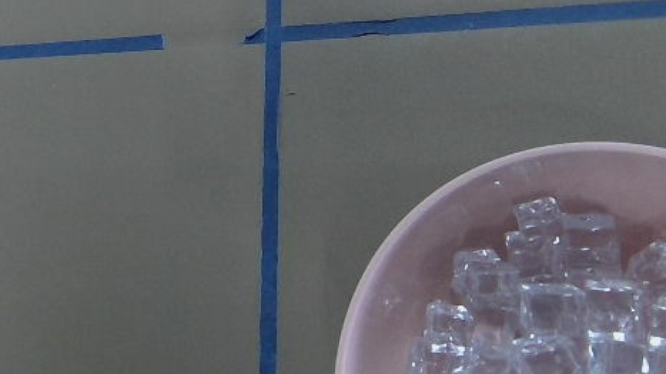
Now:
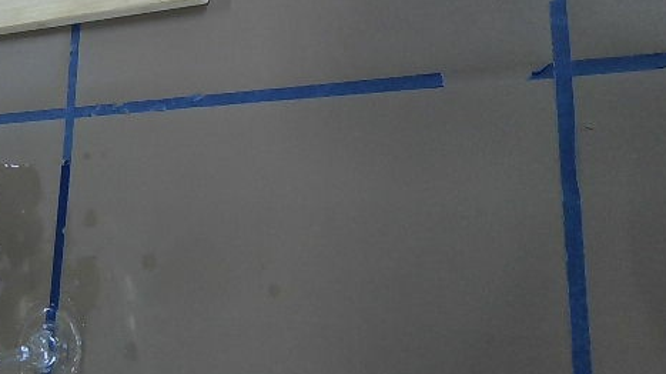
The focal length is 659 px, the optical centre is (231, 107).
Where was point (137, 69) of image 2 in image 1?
out of view
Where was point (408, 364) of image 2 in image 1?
[105, 340]
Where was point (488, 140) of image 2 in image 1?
[200, 105]
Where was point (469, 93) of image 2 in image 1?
[187, 56]
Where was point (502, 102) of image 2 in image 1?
[216, 66]
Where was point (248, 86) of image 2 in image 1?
out of view
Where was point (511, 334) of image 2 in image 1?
[206, 304]
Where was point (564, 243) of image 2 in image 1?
[261, 208]
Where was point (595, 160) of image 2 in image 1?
[295, 125]
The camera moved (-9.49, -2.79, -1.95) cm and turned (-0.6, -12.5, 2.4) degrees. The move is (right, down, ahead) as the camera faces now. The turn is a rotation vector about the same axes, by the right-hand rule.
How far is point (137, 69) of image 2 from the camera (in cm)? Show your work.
Match in image 1: out of view, so can't triangulate
Depth ≈ 56.5 cm
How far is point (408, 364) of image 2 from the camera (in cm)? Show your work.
Match in image 1: (105, 340)
Lens distortion: small
Corrected for the turn = (105, 340) rotated by (0.6, 12.5, -2.4) degrees = (260, 331)
Shift in x = 260 - 408 = -148 px
Pixels from centre = 260 - 231 = 29 px
Depth = (focal length · move right - pixels from centre · move ahead) / shift = (659 · (-9.49) - 29 · (-1.95)) / (-148) = (-6253.91 - (-56.55)) / (-148) = -6197.36 / (-148) = 41.9 cm
